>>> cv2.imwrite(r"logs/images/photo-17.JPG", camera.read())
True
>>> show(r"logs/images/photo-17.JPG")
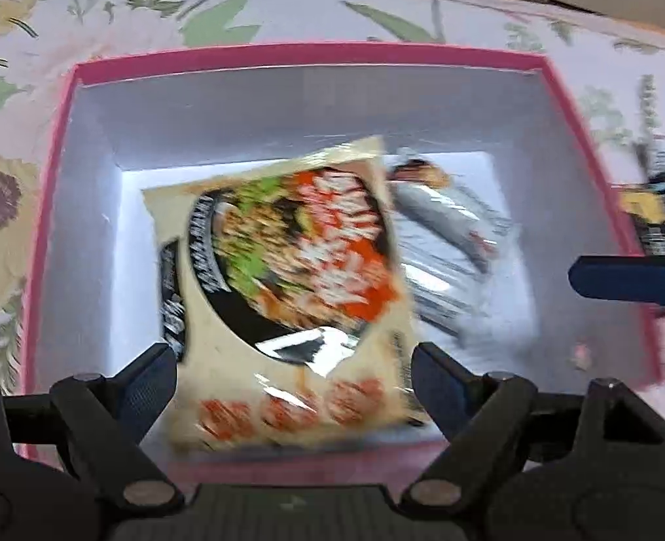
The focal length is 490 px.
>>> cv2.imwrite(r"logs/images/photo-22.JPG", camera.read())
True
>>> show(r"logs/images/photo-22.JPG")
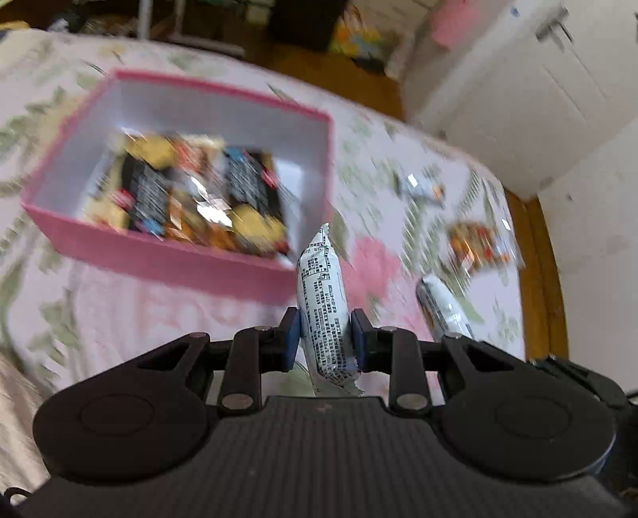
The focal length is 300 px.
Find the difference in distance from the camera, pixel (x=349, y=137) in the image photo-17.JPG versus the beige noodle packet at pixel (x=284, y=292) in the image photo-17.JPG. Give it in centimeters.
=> Approximately 7.8 centimeters
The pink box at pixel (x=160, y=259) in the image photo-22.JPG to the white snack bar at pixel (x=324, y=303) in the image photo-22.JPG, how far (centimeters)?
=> Approximately 16.2 centimeters
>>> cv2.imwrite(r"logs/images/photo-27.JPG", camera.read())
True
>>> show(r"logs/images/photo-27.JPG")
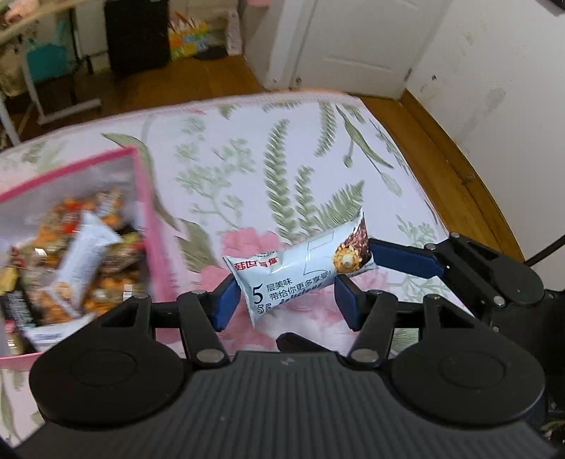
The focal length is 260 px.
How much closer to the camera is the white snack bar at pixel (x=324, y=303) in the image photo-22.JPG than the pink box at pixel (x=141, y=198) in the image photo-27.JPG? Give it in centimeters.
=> 8.3 centimeters
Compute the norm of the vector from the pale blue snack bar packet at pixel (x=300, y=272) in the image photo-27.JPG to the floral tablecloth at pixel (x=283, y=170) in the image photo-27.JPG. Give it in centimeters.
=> Approximately 28.7 centimeters
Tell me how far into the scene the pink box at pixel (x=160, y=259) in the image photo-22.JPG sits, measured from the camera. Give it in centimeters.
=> Approximately 22.7 centimeters
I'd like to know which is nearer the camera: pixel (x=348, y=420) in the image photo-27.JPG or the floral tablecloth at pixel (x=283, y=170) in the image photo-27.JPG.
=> Pixel (x=348, y=420) in the image photo-27.JPG
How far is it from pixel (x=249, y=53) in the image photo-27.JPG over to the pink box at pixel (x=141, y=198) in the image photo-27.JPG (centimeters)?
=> Approximately 151.2 centimeters
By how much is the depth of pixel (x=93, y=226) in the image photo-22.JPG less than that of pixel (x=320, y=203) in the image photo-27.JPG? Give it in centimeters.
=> 21.7 centimeters
